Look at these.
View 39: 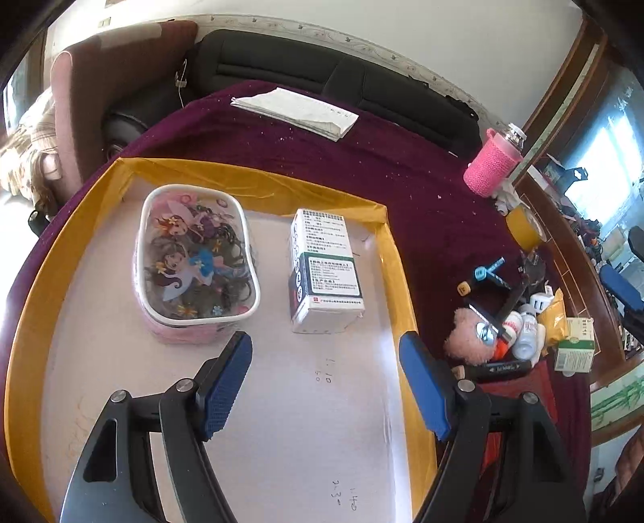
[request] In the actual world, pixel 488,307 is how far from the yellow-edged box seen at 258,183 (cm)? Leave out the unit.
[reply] 26.7
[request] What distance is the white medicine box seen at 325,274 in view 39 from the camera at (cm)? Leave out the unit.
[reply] 13.8
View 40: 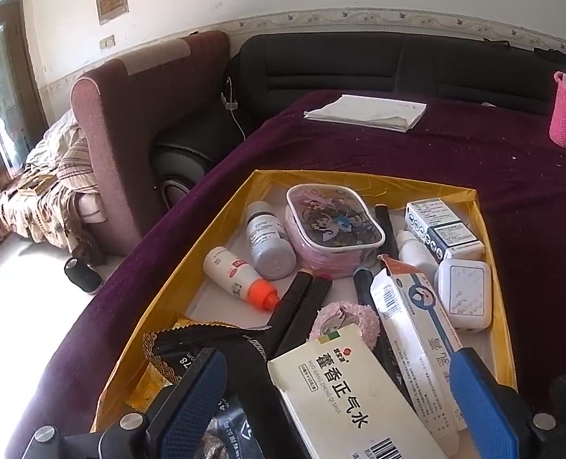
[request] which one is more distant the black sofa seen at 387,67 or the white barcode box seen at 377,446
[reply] black sofa
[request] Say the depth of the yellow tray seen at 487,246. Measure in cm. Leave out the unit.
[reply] 21.5
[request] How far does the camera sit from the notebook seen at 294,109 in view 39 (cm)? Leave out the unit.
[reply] 35.0
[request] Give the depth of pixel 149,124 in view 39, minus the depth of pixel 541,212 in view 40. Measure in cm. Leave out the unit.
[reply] 38.4
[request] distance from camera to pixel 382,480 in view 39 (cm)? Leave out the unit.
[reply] 10.7
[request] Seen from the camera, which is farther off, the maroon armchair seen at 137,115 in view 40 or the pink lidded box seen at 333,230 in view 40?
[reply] maroon armchair
